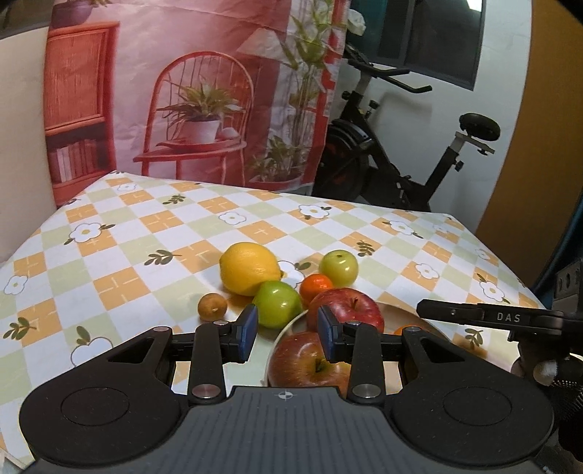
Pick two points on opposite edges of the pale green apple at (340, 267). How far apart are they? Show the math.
Real span ≈ 4.8 cm
Endpoints: (326, 253), (354, 282)
Span in the image = √((354 − 326)² + (282 − 253)²) = 40 px
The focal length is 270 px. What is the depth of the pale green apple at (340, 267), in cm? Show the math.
Depth = focal length × real span ÷ span in the image = 270 × 4.8 ÷ 40 = 32.4 cm
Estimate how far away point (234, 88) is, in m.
0.862
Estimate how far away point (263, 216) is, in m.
0.460
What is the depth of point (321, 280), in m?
0.287
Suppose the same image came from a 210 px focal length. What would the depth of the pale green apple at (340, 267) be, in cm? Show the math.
Depth = focal length × real span ÷ span in the image = 210 × 4.8 ÷ 40 = 25.2 cm
